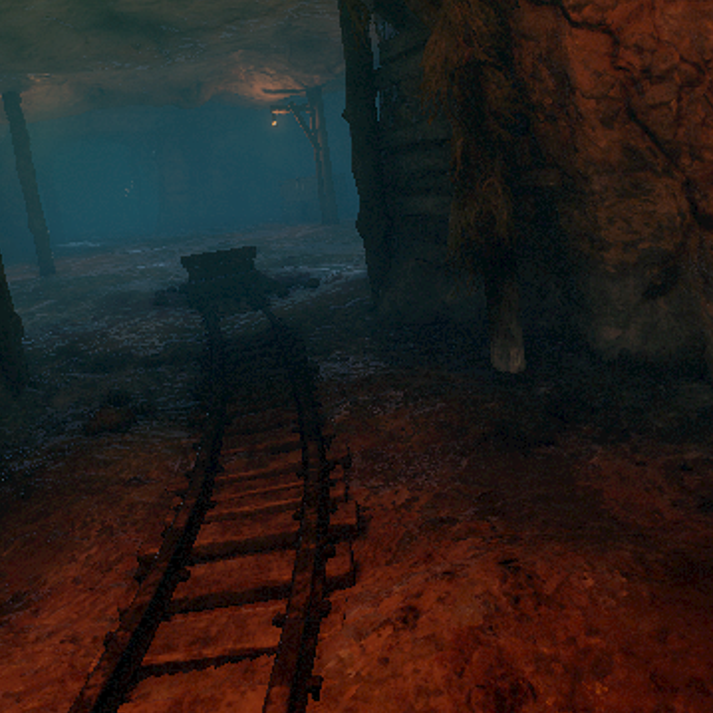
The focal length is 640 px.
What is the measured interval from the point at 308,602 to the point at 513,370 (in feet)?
11.2

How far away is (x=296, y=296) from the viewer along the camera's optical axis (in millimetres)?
10021

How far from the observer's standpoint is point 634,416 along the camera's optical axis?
4.58 metres

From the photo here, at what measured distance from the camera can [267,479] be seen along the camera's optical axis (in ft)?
13.9

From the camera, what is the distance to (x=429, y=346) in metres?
6.76

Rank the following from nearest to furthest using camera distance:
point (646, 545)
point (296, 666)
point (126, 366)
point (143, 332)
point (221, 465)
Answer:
point (296, 666) → point (646, 545) → point (221, 465) → point (126, 366) → point (143, 332)

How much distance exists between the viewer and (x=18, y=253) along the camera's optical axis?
24565 millimetres

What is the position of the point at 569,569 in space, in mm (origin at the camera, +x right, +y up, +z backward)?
(942, -909, -2854)

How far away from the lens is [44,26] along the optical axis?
10.5 meters

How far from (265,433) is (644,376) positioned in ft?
10.2

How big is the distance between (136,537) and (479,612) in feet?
7.20

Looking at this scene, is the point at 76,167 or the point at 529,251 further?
the point at 76,167

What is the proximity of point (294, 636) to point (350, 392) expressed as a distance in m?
2.86

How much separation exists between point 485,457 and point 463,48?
321 centimetres

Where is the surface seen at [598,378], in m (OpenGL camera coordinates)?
(2.09, -0.17, -5.34)

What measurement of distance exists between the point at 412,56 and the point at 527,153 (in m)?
2.17

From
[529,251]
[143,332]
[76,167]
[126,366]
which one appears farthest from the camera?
[76,167]

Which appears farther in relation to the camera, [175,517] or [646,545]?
[175,517]

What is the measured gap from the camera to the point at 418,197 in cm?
706

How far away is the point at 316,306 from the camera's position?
8863mm

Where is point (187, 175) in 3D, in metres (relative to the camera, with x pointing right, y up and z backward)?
(-7.38, 8.14, -28.11)

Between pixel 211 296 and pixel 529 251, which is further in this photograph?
pixel 211 296

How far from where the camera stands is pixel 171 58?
518 inches
